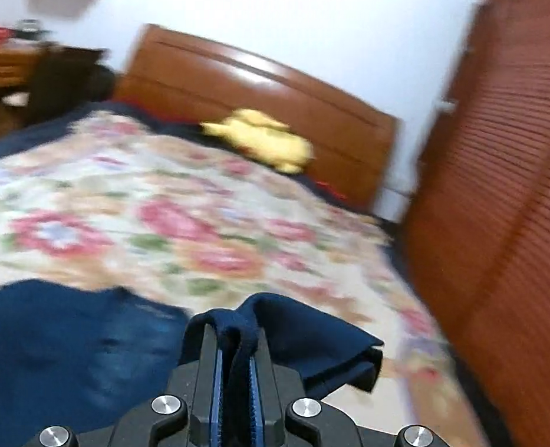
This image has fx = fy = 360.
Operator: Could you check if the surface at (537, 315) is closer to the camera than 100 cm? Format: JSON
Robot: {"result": true}
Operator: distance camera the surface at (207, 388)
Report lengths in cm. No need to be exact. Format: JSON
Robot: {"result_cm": 8}
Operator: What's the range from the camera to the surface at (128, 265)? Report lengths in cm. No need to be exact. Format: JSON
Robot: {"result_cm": 67}
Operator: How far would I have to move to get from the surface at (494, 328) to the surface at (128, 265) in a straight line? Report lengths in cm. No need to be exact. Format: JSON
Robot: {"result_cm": 90}
